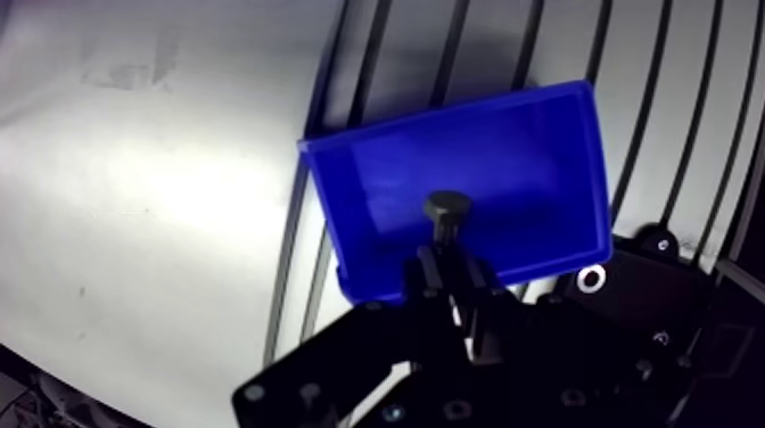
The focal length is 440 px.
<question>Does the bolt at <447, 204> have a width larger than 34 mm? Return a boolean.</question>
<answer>false</answer>
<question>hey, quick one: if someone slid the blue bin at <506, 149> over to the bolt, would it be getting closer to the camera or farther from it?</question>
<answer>closer</answer>
